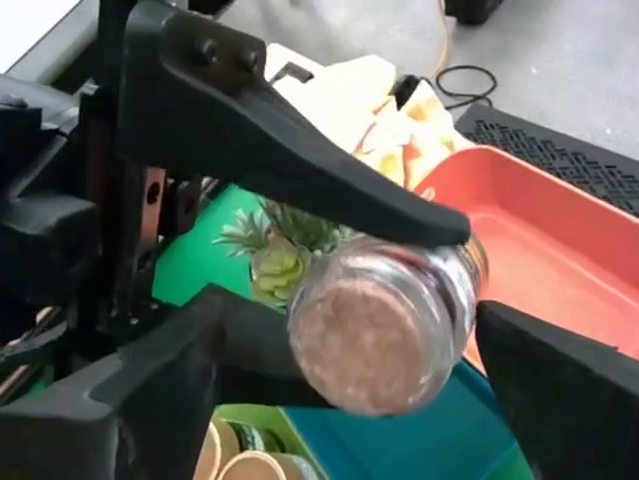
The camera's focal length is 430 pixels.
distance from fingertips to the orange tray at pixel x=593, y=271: 318 millimeters
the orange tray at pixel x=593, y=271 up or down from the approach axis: down
